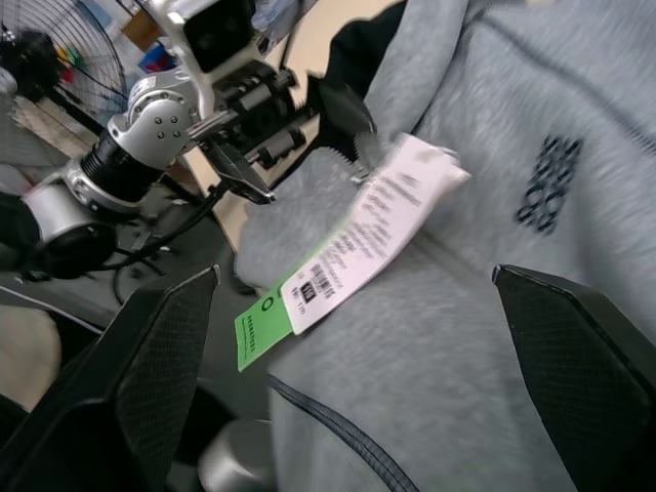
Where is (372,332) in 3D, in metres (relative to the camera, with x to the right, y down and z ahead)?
(0.021, 0.037, 0.170)

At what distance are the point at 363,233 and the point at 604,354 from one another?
13.8 centimetres

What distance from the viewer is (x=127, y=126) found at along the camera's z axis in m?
0.290

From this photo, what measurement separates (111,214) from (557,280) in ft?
1.130

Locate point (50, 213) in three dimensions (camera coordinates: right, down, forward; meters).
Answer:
(-0.216, -0.025, 0.319)

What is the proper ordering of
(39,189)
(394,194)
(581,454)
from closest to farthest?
(581,454)
(394,194)
(39,189)

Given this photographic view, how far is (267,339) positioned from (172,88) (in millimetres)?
191

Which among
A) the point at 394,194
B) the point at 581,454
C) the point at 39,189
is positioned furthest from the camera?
the point at 39,189

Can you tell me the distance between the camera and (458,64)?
0.242 meters

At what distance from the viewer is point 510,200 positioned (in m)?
0.175

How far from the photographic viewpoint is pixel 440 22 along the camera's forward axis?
249 mm

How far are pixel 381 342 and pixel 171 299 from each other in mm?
108

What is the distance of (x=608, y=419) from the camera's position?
0.062m

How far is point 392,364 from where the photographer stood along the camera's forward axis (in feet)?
0.507

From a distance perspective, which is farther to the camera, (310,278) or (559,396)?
(310,278)

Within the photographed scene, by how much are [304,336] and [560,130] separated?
0.483 feet

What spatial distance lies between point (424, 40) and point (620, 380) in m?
0.238

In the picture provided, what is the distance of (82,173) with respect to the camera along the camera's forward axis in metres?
0.316

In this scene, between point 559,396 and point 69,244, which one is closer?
point 559,396

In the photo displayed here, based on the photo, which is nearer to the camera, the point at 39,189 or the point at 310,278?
the point at 310,278

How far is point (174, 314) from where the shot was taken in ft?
0.247

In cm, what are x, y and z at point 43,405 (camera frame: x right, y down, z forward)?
(-3.9, 2.2, 5.5)

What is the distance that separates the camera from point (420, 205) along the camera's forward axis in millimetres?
174
